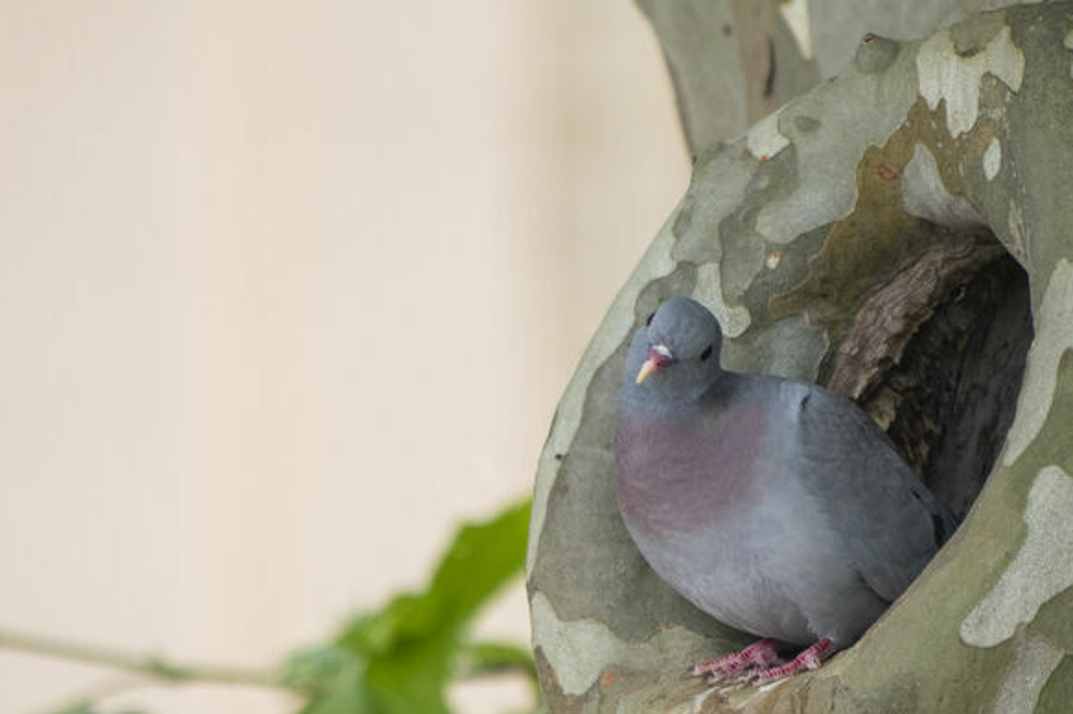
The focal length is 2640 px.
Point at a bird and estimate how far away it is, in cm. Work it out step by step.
Location: (764, 499)
Edge pixels: (632, 341), (867, 628)
Apparent size = √((867 − 632)² + (628 − 341)²) = 371 px
Real size ≈ 21.0 cm
Distance from the camera = focal length × real size ÷ apparent size = 2640 × 21.0 ÷ 371 = 149.4 cm
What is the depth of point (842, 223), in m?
1.603
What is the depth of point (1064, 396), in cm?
136.1
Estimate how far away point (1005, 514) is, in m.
1.346
